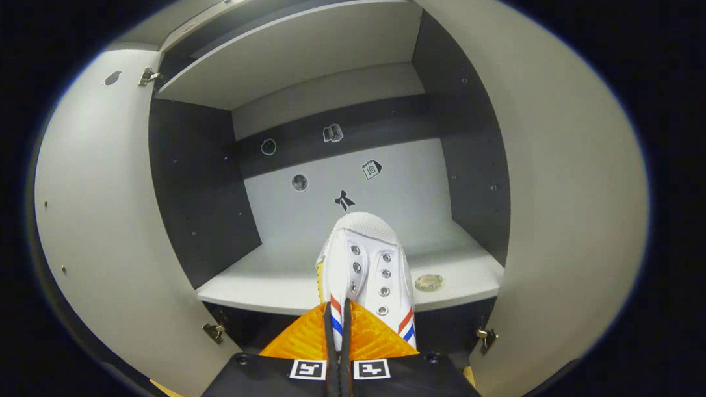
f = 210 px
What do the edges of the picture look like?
Dark, with a rounded fisheye border
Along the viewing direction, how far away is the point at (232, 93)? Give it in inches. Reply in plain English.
From the viewpoint of this photo, the point at (232, 93) is 14.1 inches away.
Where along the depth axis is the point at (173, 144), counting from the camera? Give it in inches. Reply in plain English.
The photo places the point at (173, 144) at a depth of 10.5 inches.
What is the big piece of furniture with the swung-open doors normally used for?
Storing things
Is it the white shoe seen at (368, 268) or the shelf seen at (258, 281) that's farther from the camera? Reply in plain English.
Comparing the white shoe seen at (368, 268) with the shelf seen at (258, 281), the object at greater depth is the shelf.
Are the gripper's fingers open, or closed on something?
Closed on something
